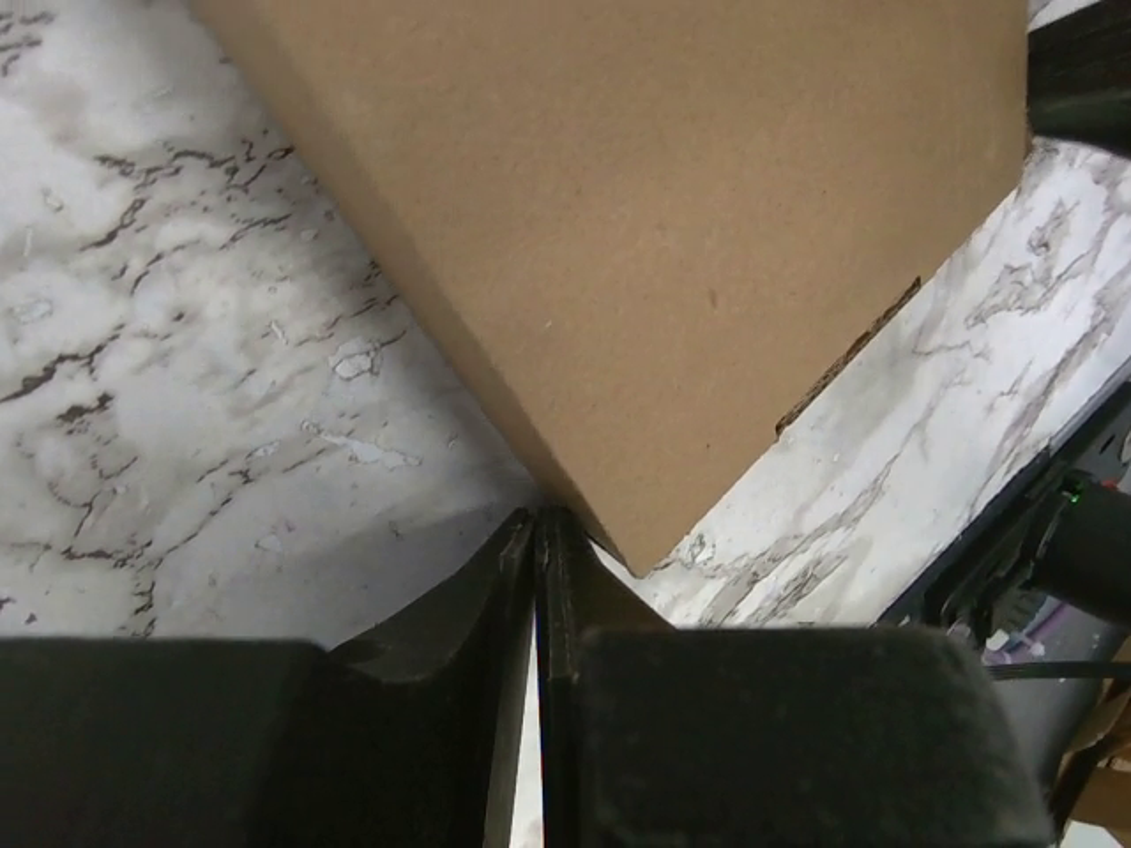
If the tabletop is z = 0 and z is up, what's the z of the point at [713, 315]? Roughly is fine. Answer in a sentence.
Measured up from the tabletop, the point at [713, 315] is at 3 centimetres.
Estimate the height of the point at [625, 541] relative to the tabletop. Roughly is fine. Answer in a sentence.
Relative to the tabletop, the height of the point at [625, 541] is 3 centimetres.
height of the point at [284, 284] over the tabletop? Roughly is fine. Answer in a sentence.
The point at [284, 284] is 0 centimetres above the tabletop.
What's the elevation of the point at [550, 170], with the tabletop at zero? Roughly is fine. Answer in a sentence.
Measured up from the tabletop, the point at [550, 170] is at 3 centimetres.
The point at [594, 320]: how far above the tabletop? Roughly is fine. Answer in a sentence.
Measured up from the tabletop, the point at [594, 320] is at 3 centimetres.
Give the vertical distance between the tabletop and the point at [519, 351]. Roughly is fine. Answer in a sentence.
Measured up from the tabletop, the point at [519, 351] is at 3 centimetres.
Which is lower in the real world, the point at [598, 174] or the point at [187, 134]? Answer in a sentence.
Of the point at [598, 174] and the point at [187, 134], the point at [187, 134] is lower.
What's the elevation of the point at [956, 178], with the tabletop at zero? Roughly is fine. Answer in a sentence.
Relative to the tabletop, the height of the point at [956, 178] is 4 centimetres.
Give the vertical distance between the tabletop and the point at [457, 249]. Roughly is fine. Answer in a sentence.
Relative to the tabletop, the height of the point at [457, 249] is 3 centimetres.
